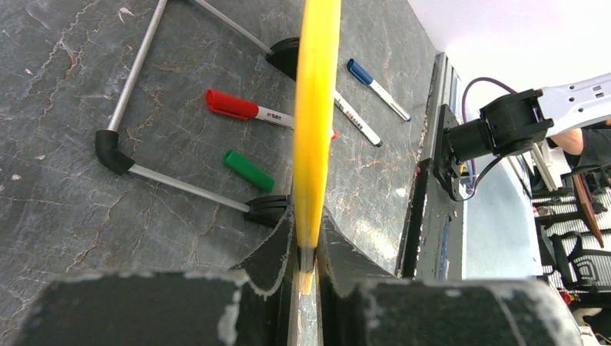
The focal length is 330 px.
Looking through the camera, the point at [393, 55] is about fifty-three centimetres away.
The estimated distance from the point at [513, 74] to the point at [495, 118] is thirty-six centimetres.
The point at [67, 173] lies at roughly seventeen centimetres from the camera.
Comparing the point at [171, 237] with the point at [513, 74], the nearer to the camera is the point at [171, 237].
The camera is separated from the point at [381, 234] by thirty-six centimetres.
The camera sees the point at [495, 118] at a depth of fifty centimetres.
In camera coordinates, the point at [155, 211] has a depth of nineteen centimetres.
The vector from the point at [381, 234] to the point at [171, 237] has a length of twenty-three centimetres.
